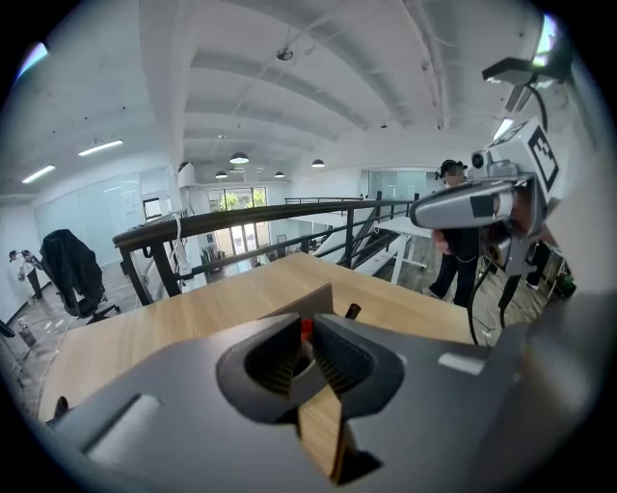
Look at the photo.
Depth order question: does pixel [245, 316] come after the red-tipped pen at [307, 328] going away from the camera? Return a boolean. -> true
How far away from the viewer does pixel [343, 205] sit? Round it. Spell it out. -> one hundred fourteen centimetres
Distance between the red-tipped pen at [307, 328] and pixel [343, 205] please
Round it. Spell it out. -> one hundred fifteen centimetres
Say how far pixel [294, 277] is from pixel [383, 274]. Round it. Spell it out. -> one hundred seventy centimetres
